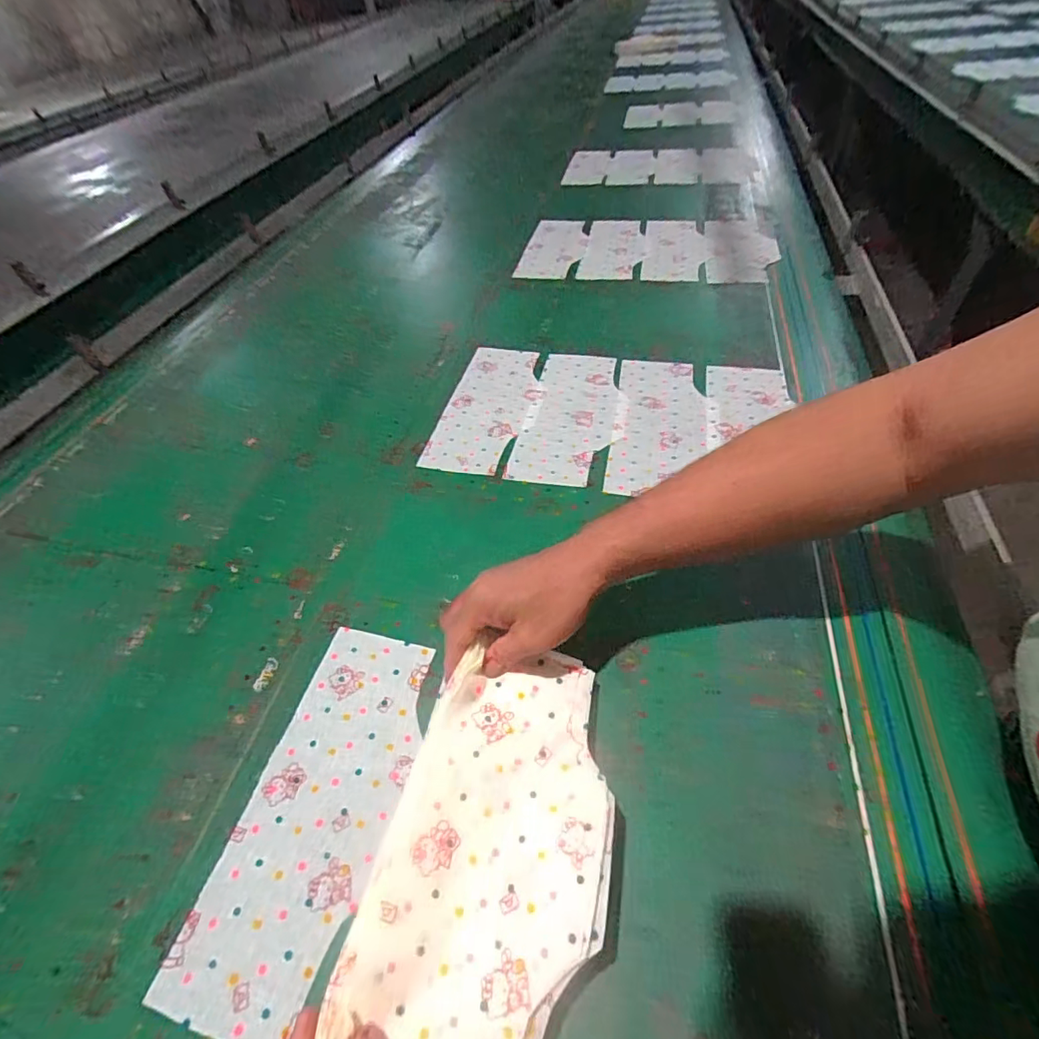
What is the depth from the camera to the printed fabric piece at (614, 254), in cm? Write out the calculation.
Opposite edges: (584, 250), (643, 250)
Real size parallel to the image plane ≈ 11.8 cm
Apparent size = 643 - 584 = 59 px
Focal length ≈ 520 px
Distance from the camera = focal length * real size / apparent size = 520 * 11.8 / 59 = 104.0 cm
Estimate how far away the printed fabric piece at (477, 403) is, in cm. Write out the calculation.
Opposite edges: (519, 351), (452, 473)
Real size parallel to the image plane ≈ 19.7 cm
Apparent size = sqrt((519 - 452)^2 + (473 - 351)^2) = 139 px
Distance from the camera = focal length * real size / apparent size = 520 * 19.7 / 139 = 73.7 cm
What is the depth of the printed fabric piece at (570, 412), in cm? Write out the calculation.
Opposite edges: (597, 356), (547, 484)
Real size parallel to the image plane ≈ 18.8 cm
Apparent size = sqrt((597 - 547)^2 + (484 - 356)^2) = 137 px
Distance from the camera = focal length * real size / apparent size = 520 * 18.8 / 137 = 71.4 cm
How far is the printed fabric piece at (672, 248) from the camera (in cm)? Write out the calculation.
Opposite edges: (644, 252), (705, 252)
Real size parallel to the image plane ≈ 12.0 cm
Apparent size = 705 - 644 = 61 px
Distance from the camera = focal length * real size / apparent size = 520 * 12.0 / 61 = 102.3 cm
